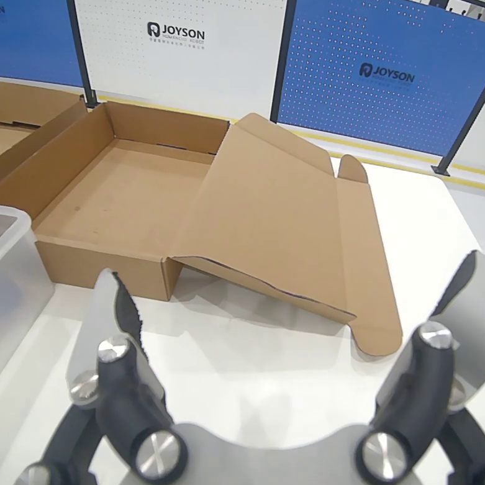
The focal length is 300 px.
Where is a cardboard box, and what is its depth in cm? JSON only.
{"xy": [138, 192], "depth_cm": 43.2}
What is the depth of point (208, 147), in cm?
52.0
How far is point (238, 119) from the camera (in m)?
2.41
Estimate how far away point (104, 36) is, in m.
2.04
